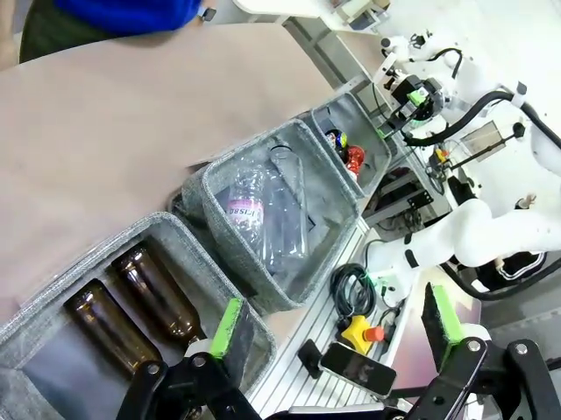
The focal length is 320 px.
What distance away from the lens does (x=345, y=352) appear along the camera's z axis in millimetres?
622

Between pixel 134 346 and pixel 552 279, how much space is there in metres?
3.658

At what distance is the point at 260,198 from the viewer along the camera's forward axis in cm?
55.1

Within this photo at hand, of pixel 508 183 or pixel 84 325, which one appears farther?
pixel 508 183

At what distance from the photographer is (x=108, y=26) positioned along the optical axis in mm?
439

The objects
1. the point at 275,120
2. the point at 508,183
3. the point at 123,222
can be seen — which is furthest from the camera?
the point at 508,183

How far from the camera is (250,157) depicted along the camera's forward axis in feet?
1.752

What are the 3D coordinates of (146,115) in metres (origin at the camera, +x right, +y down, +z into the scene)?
(-0.213, -0.157, 0.458)

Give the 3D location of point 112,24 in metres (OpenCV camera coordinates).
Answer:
(-0.300, -0.339, 0.438)

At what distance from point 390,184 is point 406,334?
1725mm

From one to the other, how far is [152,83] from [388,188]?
87.09 inches

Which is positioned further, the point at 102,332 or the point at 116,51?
the point at 116,51

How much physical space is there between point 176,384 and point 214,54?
2.245ft

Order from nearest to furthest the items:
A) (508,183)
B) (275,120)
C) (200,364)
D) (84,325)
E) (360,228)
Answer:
(200,364) → (84,325) → (275,120) → (360,228) → (508,183)

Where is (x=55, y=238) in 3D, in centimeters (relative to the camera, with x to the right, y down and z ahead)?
(-26.5, 2.8, 30.8)

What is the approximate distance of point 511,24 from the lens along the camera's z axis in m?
2.059

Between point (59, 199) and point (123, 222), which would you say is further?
point (123, 222)

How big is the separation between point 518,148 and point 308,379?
316.7cm

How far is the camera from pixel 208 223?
1.279ft

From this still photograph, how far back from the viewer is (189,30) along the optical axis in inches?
23.83

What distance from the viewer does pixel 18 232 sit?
27.7 centimetres

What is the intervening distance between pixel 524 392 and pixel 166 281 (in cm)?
34.5

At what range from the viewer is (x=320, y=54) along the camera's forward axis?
1750 millimetres
